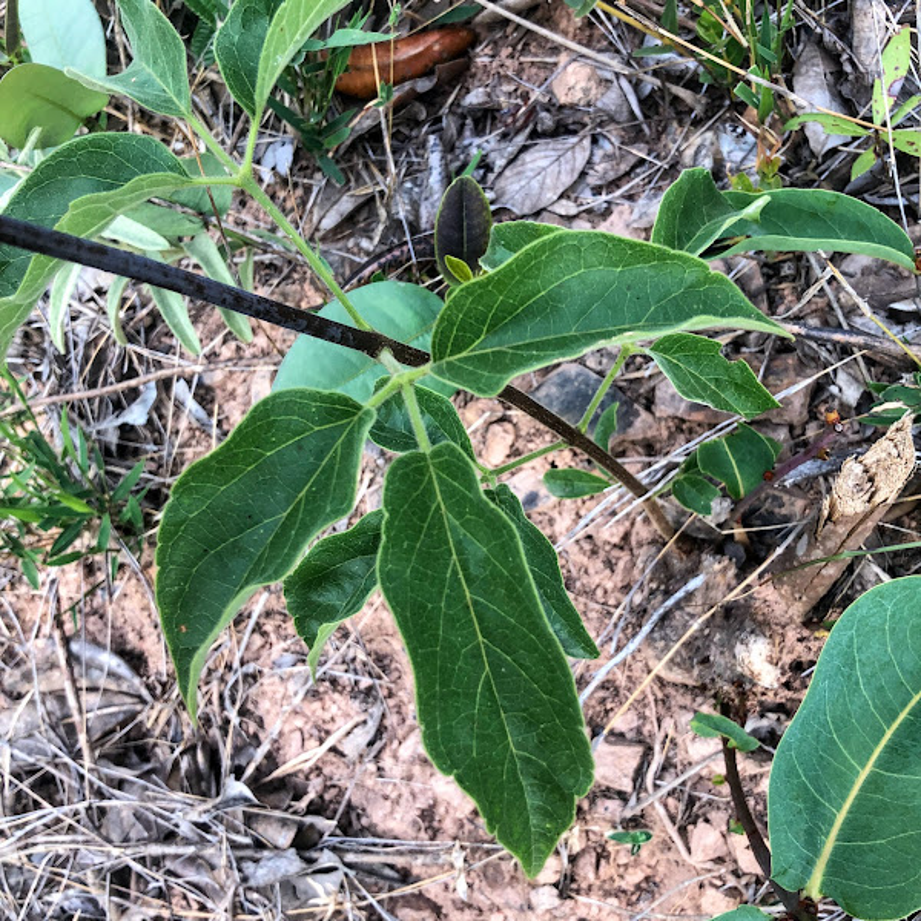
1. What depth would a depth sensor at the camera report for the green leaf at pixel column 482, row 654?
Options: 26.5 centimetres | 12.1 centimetres
26.5 centimetres
2. In three-dimensional space, how far apart are the brown curved pod at pixel column 401, row 60 and the green leaf at pixel column 482, row 654?
Options: 16.4 centimetres | 28.5 centimetres
28.5 centimetres
3. Estimate depth: the brown curved pod at pixel column 401, row 60.
Options: 22.7 centimetres | 97.8 centimetres | 10.9 centimetres | 47.1 centimetres
47.1 centimetres
4. Is point column 418, row 521 more in the foreground than the small rock at pixel column 577, row 86?
Options: No | Yes
Yes
5. Estimate how far from the lens point column 206, row 550 is.
Options: 48.9 centimetres | 27.0 centimetres
27.0 centimetres
6. I'm trying to tell which is farther from the camera, point column 266, row 501 or point column 152, row 671.
Options: point column 152, row 671 | point column 266, row 501
point column 152, row 671
7. Please give distance of point column 206, row 550 from the small rock at pixel column 577, row 86.
Options: 26.7 centimetres | 13.4 centimetres | 105.5 centimetres | 53.1 centimetres
26.7 centimetres
